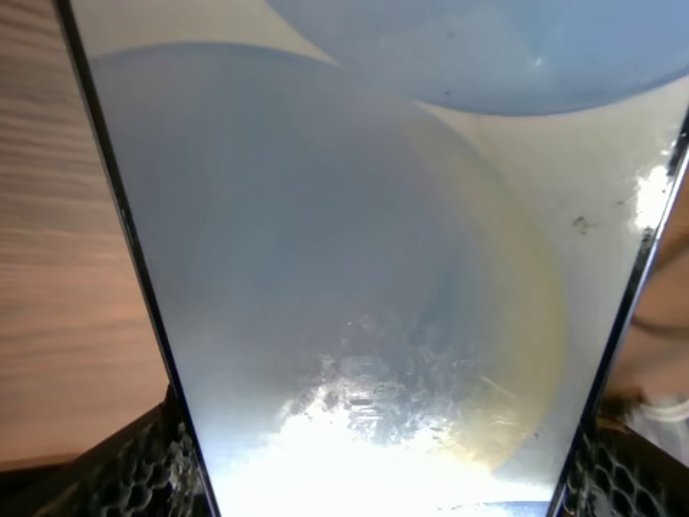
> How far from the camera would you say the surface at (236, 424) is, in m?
Roughly 0.088 m.
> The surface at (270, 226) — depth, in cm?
Maybe 7.0 cm.
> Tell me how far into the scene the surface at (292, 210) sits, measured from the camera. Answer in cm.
The camera is 6.9 cm from the surface at (292, 210).
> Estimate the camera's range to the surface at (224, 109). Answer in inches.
It's 2.5 in away.
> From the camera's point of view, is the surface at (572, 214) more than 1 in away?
yes
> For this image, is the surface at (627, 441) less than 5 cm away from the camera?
no
